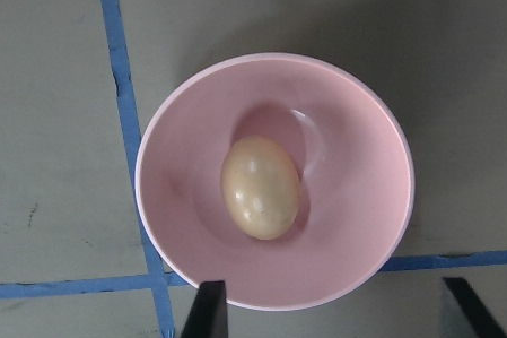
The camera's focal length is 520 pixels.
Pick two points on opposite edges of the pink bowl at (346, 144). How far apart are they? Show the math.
True span ≈ 13.4 cm
Edges: (152, 119), (398, 242)
Span in pixels = √((398 − 152)² + (242 − 119)²) = 275 px
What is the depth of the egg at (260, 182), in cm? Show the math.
True span ≈ 5.7 cm
Edges: (260, 136), (260, 239)
Span in pixels = 239 − 136 = 103 px
Depth = focal length × true span ÷ span in pixels = 520 × 5.7 ÷ 103 = 28.8 cm
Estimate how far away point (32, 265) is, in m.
0.330
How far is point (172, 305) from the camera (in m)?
0.338
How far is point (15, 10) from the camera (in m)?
0.285
